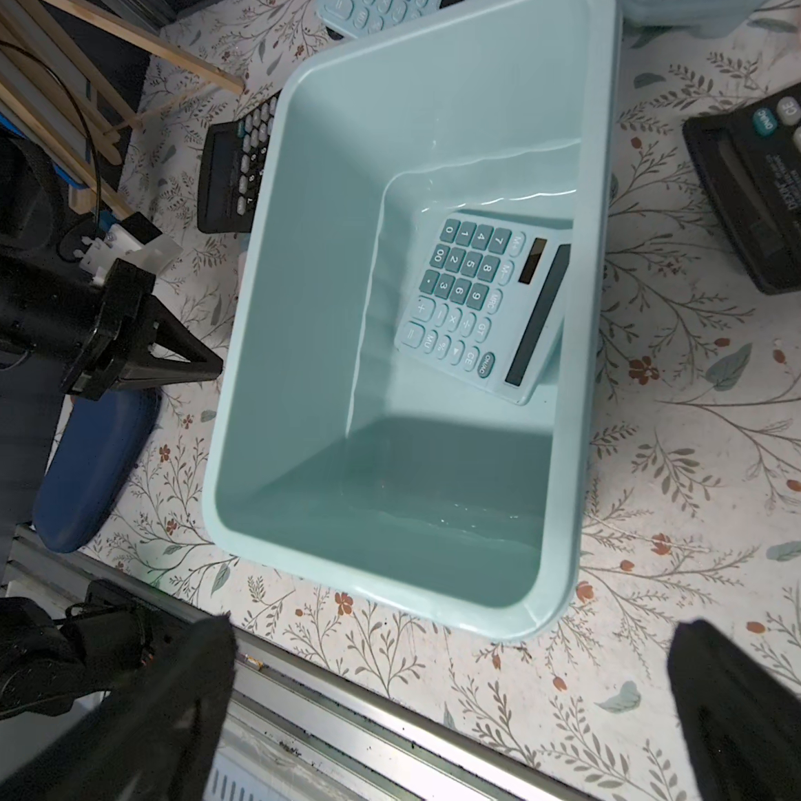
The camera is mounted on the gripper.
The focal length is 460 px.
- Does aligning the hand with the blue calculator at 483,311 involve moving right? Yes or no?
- Yes.
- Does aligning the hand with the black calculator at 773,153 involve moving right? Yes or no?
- Yes.
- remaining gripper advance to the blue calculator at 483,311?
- Roughly 0.272 m.
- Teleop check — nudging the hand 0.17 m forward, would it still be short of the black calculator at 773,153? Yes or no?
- Yes.
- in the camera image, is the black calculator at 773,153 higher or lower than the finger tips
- Higher.
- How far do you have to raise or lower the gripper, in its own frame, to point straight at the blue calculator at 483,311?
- Down by 0.025 m.
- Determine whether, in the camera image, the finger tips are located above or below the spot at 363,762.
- Above.
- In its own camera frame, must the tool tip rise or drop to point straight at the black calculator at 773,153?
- Up.
